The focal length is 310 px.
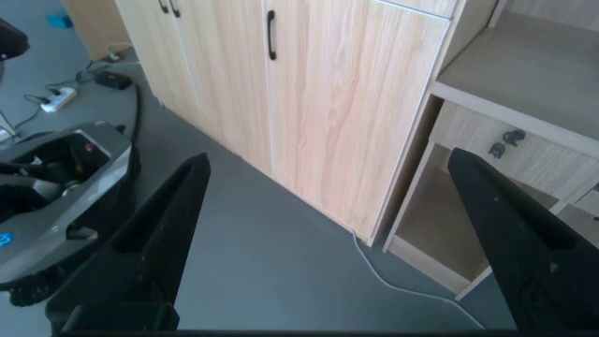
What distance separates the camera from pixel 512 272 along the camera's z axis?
9.2cm

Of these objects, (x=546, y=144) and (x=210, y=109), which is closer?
(x=546, y=144)

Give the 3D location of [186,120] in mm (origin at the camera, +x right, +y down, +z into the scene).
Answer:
(-488, -237, 1305)

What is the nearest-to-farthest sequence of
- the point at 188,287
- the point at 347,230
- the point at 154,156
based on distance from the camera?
the point at 188,287, the point at 347,230, the point at 154,156

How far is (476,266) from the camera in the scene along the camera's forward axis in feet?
2.995

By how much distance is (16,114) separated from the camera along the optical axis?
1387 millimetres

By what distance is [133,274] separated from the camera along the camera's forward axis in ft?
0.248

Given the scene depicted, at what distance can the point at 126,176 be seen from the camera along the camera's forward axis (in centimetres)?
97.8

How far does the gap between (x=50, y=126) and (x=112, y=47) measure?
22.27 inches

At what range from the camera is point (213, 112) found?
112.7 centimetres

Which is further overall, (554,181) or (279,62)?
(279,62)

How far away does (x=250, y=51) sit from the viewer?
81.7cm

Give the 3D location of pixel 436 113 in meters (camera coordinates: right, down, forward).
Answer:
(0.296, -0.137, 0.679)

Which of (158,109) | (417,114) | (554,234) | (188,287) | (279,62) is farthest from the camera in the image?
(158,109)

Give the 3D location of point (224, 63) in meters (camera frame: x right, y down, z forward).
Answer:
(-0.232, -0.338, 0.920)

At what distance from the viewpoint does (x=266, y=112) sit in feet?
3.060

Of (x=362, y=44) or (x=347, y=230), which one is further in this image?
(x=347, y=230)

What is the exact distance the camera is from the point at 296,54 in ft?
2.397

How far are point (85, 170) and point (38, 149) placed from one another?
178 millimetres

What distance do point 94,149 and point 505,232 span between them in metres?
1.184

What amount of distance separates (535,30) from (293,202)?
33.07 inches

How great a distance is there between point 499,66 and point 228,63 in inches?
26.89

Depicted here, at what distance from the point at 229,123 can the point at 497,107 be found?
32.45 inches
